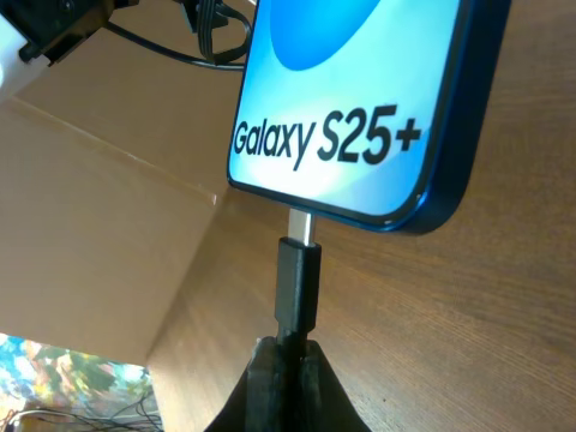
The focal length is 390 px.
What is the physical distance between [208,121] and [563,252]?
0.676m

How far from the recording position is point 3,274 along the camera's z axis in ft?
2.307

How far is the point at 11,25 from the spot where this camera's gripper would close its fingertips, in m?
0.201

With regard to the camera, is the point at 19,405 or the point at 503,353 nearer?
the point at 503,353

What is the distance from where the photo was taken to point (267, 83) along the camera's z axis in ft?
0.295

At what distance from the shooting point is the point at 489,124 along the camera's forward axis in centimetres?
34.9

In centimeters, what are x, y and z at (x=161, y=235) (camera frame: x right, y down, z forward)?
(-25.9, 4.0, 80.2)

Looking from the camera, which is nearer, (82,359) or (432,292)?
(432,292)

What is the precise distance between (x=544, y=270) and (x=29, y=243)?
784mm

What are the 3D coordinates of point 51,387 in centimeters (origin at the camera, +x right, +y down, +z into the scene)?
(-120.0, 86.7, 198.4)

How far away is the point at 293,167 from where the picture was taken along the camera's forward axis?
0.076 meters

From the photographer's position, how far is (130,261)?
788 mm

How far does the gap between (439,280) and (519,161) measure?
4.55 inches

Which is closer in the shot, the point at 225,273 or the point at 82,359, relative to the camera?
the point at 225,273

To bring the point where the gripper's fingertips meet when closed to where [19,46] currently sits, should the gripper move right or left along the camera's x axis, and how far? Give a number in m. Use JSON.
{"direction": "left", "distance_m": 0.131}

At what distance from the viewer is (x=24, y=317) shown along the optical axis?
0.731 meters

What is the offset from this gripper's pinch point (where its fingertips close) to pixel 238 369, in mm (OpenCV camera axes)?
(-68, 169, 424)

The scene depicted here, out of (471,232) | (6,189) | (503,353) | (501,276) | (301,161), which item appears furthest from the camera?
(6,189)

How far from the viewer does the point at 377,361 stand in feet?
1.118

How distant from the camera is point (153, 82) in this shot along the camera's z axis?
736 mm

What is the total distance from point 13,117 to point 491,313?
29.98 inches

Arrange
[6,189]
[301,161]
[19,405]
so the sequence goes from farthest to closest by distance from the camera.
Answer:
[19,405] → [6,189] → [301,161]

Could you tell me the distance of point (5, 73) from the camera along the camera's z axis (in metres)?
0.195

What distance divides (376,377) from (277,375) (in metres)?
0.295

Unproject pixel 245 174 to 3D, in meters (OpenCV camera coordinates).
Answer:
(-0.010, -0.010, 0.092)

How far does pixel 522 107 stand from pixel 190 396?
1.890 feet

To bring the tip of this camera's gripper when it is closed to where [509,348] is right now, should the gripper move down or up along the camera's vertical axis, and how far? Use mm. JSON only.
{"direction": "down", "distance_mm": 55}
